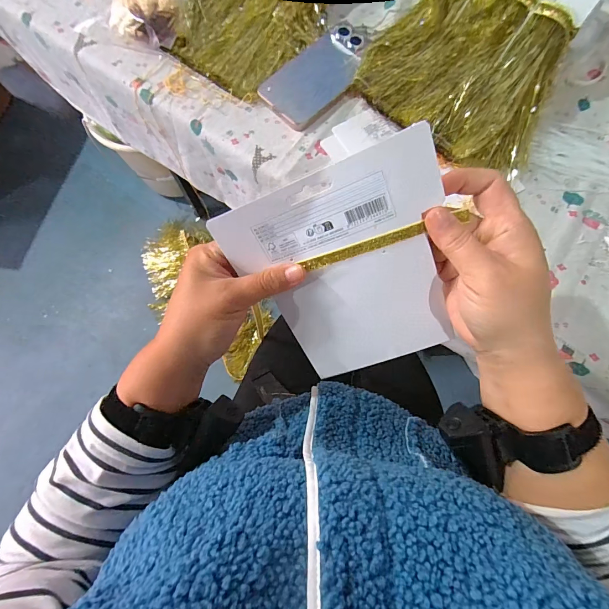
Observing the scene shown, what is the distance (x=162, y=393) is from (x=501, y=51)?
0.480 metres

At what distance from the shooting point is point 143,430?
0.261 metres

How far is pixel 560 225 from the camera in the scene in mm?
367

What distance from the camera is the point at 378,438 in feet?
0.985

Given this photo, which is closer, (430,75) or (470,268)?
(470,268)

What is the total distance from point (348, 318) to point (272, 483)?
0.455 feet

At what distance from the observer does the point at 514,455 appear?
25.5 cm

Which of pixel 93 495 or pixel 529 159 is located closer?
pixel 93 495

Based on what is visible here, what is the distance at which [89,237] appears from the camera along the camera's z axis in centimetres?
116.9

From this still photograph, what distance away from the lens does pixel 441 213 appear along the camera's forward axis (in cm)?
22.3

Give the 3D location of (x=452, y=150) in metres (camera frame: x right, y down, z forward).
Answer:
(0.160, -0.166, 0.363)

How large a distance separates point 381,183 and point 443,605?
0.768ft

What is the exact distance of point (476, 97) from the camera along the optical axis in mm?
355

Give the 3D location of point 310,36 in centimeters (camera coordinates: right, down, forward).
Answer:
(0.8, -33.4, 42.3)

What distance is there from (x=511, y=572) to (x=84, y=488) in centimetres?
28.4

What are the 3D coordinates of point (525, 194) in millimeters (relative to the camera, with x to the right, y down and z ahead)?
(256, -127, 386)

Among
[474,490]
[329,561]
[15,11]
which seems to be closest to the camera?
[329,561]

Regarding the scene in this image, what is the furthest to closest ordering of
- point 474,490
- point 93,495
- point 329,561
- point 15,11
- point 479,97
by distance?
point 15,11 > point 479,97 > point 93,495 > point 474,490 > point 329,561

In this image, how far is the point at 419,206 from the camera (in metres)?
0.226

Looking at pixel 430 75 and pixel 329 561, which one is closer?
pixel 329 561

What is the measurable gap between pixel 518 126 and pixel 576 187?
0.098m

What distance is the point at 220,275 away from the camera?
0.263 metres

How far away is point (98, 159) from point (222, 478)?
52.57 inches
